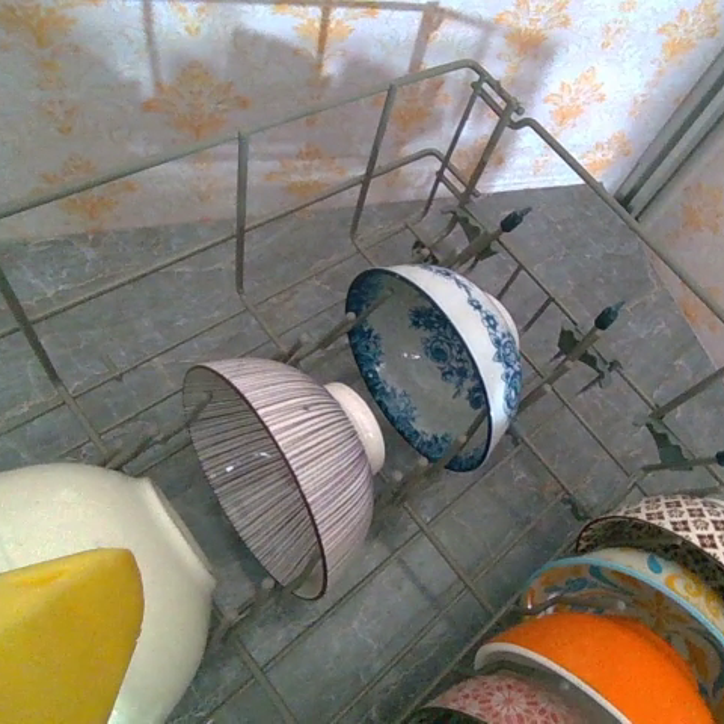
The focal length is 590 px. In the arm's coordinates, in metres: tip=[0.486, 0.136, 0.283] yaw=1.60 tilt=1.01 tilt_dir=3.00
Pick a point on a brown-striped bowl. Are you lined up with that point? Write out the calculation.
Brown-striped bowl: at (309, 453)
Going straight down, the gripper lands at: (317, 666)
Offset right in the image ≈ -0.019 m
Offset up in the image ≈ 0.062 m
Image right, in the arm's axes = (cos(yaw), sin(yaw)) = (cos(1.60), sin(1.60)) = (-0.029, 1.000)
Image up, in the arm's axes = (-sin(yaw), cos(yaw)) = (-1.000, -0.029)
Move = offset right · image right + offset up · image up = -0.019 · (-0.029, 1.000) + 0.062 · (-1.000, -0.029) = (-0.061, -0.021) m
New position = tip + move = (0.486, 0.136) + (-0.061, -0.021) = (0.425, 0.115) m
Distance to move = √((-0.061)² + (-0.021)²) = 0.065 m
Lined up (within 0.02 m)? 0.065 ≥ 0.02, so no
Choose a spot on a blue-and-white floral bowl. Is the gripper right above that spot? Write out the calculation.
Blue-and-white floral bowl: at (438, 350)
Going straight down, the gripper lands at: (317, 666)
Offset right in the image ≈ 0.050 m
Offset up in the image ≈ 0.163 m
Image right, in the arm's axes = (cos(yaw), sin(yaw)) = (cos(1.60), sin(1.60)) = (-0.029, 1.000)
Image up, in the arm's axes = (-sin(yaw), cos(yaw)) = (-1.000, -0.029)
Move = offset right · image right + offset up · image up = 0.050 · (-0.029, 1.000) + 0.163 · (-1.000, -0.029) = (-0.164, 0.045) m
New position = tip + move = (0.486, 0.136) + (-0.164, 0.045) = (0.322, 0.181) m
Distance to move = √((-0.164)² + 0.045²) = 0.170 m
Lined up (within 0.02 m)? 0.170 ≥ 0.02, so no
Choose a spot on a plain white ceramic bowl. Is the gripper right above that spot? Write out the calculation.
Plain white ceramic bowl: at (26, 516)
Going straight down, the gripper lands at: (317, 666)
Offset right in the image ≈ -0.094 m
Offset up in the image ≈ 0.028 m
Image right, in the arm's axes = (cos(yaw), sin(yaw)) = (cos(1.60), sin(1.60)) = (-0.029, 1.000)
Image up, in the arm's axes = (-sin(yaw), cos(yaw)) = (-1.000, -0.029)
Move = offset right · image right + offset up · image up = -0.094 · (-0.029, 1.000) + 0.028 · (-1.000, -0.029) = (-0.025, -0.095) m
New position = tip + move = (0.486, 0.136) + (-0.025, -0.095) = (0.461, 0.041) m
Distance to move = √((-0.025)² + (-0.095)²) = 0.098 m
Lined up (within 0.02 m)? 0.098 ≥ 0.02, so no
